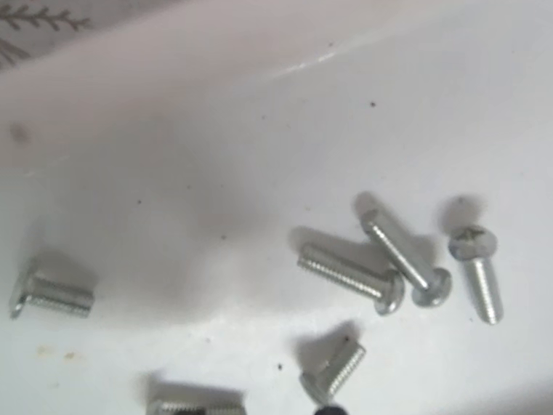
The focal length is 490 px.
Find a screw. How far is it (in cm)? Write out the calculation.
Position in the image: (430, 280)
Endpoints: (376, 208), (442, 302)
Span in the image = √((442 − 376)² + (302 − 208)²) = 115 px
Physical span ≈ 2.5 cm
Depth = focal length × physical span ÷ span in the image = 490 × 2.5 ÷ 115 = 10.7 cm
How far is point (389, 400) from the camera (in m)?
0.115
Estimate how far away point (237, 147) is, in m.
0.098
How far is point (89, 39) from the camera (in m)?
0.092
